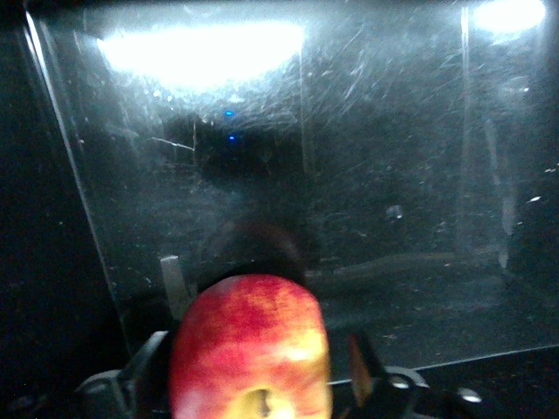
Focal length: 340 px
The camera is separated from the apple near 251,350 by 13.2 cm.
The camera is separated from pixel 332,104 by 15.2 cm.
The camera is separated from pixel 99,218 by 15.8 cm.
